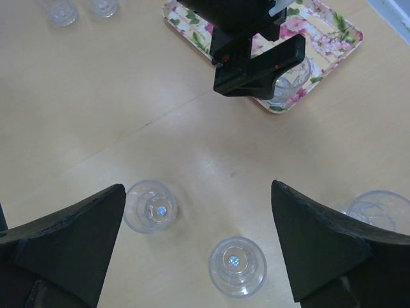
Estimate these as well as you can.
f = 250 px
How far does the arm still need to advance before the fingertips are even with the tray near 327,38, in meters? 0.343
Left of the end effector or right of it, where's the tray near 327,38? right
